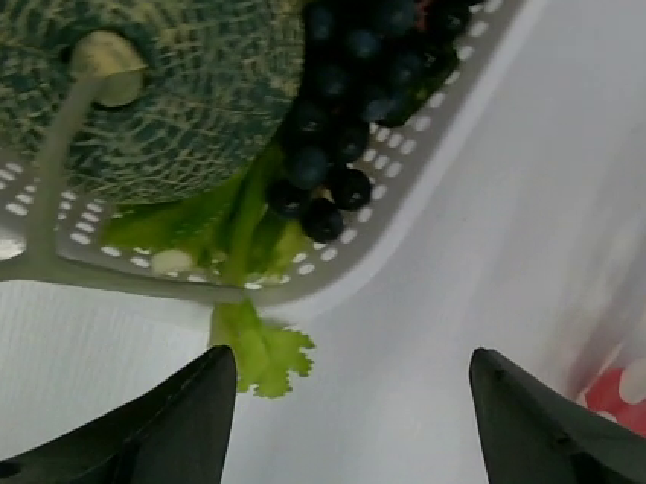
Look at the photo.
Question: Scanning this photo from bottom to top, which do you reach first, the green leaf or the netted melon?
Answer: The green leaf

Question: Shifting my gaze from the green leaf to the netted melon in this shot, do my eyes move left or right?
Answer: Left

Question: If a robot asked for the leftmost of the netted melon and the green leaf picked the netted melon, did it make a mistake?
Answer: No

